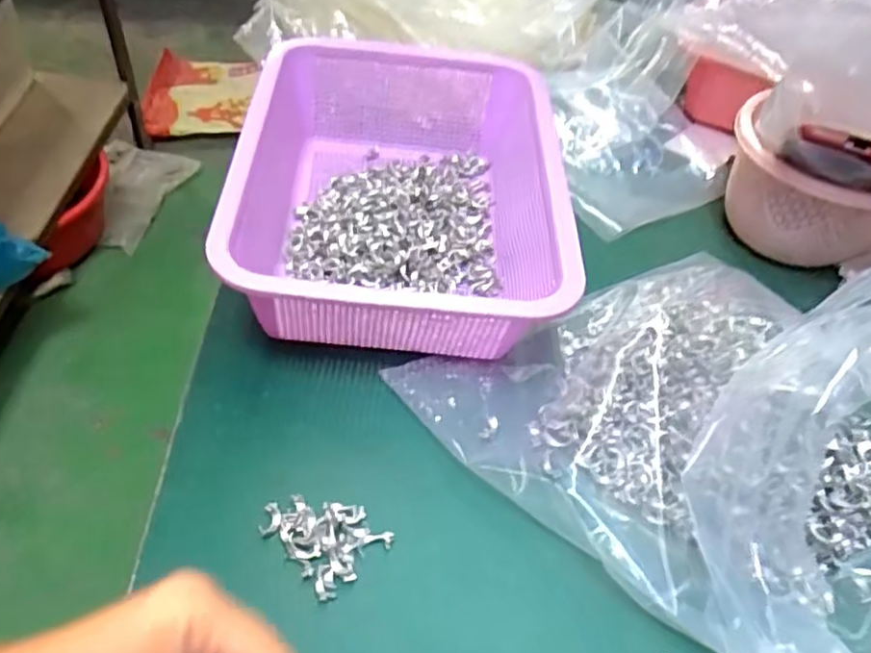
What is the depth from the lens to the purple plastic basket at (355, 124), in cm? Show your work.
Opposite edges: (203, 245), (580, 245)
True size across the view ≈ 27.3 cm
Apparent size = 580 - 203 = 377 px
Focal length ≈ 690 px
Depth = focal length · true size / apparent size = 690 · 27.3 / 377 = 50.0 cm
